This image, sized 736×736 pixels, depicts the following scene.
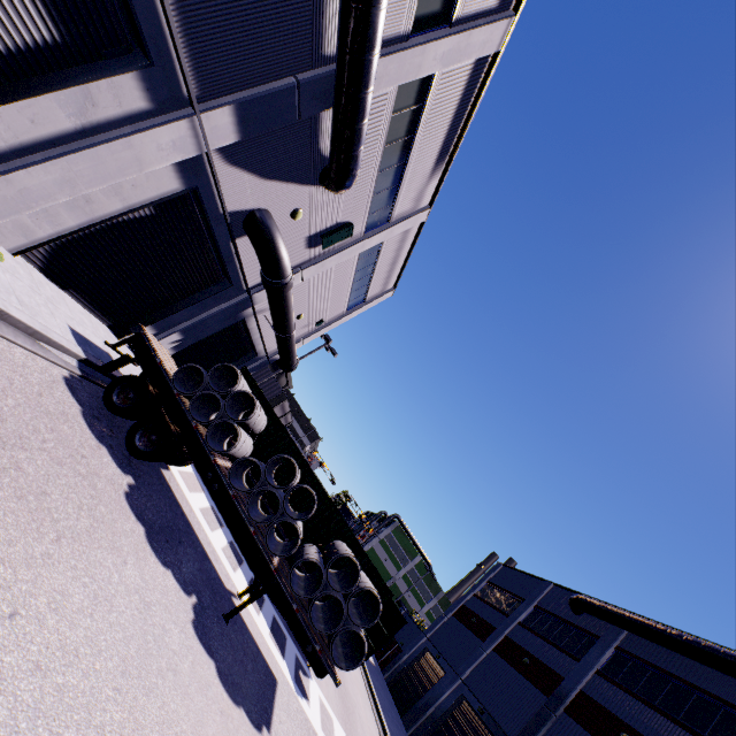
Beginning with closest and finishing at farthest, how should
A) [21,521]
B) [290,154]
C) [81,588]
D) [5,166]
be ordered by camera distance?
[21,521], [81,588], [5,166], [290,154]

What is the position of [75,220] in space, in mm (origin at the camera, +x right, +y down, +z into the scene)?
(-6810, -3438, 8562)

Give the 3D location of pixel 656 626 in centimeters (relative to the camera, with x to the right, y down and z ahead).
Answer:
(1490, 1335, 1903)

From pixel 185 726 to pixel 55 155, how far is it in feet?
32.5

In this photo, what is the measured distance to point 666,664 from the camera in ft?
60.5

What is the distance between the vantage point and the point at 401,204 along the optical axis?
1689 centimetres

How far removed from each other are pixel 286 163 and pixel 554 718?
28792mm

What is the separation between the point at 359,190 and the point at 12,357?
38.4ft

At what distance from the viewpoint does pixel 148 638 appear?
5.47 meters

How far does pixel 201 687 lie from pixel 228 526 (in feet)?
11.5

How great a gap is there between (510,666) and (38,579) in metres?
30.0

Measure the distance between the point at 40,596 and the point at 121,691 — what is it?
5.00 ft

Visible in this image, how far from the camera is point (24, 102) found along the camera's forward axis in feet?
20.7

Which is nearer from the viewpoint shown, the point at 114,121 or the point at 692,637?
the point at 114,121

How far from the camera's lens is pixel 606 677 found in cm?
1975

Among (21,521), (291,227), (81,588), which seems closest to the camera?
(21,521)

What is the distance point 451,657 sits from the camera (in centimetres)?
2922

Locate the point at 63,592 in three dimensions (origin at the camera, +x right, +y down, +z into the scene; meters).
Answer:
(-3.68, 2.72, 4.46)

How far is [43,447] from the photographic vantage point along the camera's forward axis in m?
5.76

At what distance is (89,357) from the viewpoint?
9148mm

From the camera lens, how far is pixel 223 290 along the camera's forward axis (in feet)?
46.9

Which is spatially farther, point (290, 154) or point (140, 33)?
point (290, 154)

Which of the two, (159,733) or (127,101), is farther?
(127,101)
